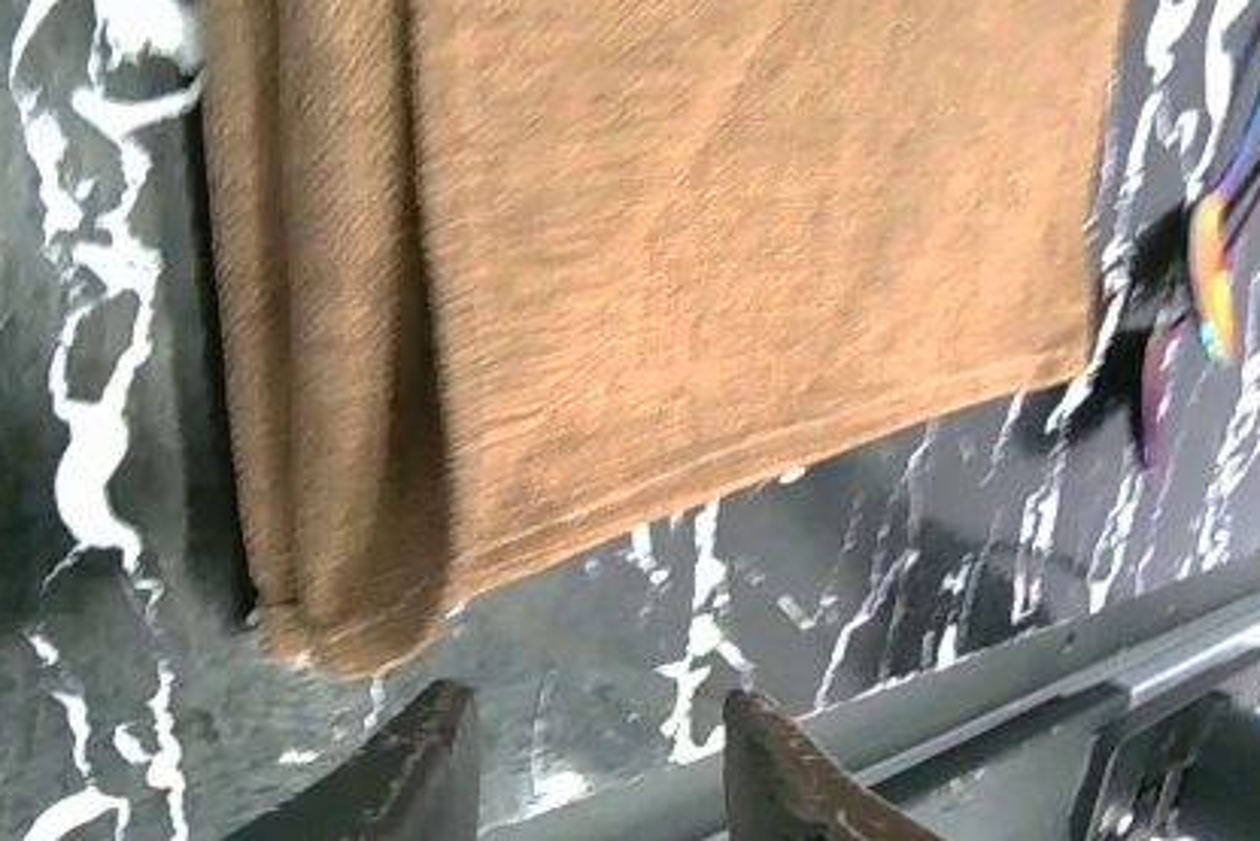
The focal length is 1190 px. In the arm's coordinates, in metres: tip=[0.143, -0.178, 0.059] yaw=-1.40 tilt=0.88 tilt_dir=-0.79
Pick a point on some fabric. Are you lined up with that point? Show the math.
Fabric: pixel (651, 156)
Spot straight below the gripper: (418, 614)
Offset right in the picture ≈ 0.055 m
Offset up in the picture ≈ 0.062 m
Picture right, in the arm's axes = (cos(yaw), sin(yaw)) = (cos(-1.40), sin(-1.40)) = (0.170, -0.985)
Picture up, in the arm's axes = (-sin(yaw), cos(yaw)) = (0.985, 0.170)
Move = offset right × picture right + offset up × picture up = 0.055 × (0.170, -0.985) + 0.062 × (0.985, 0.170) = (0.070, -0.044) m
Goal = tip + move = (0.143, -0.178) + (0.070, -0.044) = (0.213, -0.222) m
Length of the move = √(0.070² + (-0.044)²) = 0.083 m
Lined up (within 0.02 m)? 0.083 ≥ 0.02, so no
